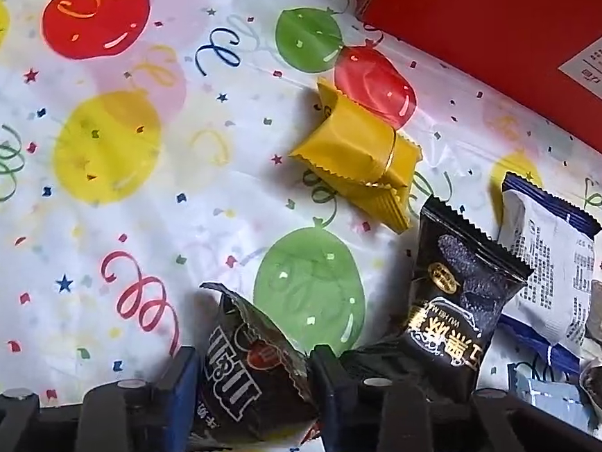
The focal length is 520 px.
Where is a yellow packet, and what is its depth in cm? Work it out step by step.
Position in the image: (357, 153)
Opposite edges: (336, 191), (385, 123)
Size in pixels = sqrt((385 - 336)^2 + (191 - 123)^2) = 84 px
Real size: about 3.3 cm
Depth = focal length * real size / size in pixels = 520 * 3.3 / 84 = 20.4 cm
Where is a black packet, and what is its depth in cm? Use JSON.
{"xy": [465, 275], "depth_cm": 17.9}
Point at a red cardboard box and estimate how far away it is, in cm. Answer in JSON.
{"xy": [596, 15], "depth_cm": 18.0}
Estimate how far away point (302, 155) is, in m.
0.185
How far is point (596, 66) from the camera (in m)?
0.208
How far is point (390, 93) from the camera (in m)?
0.228
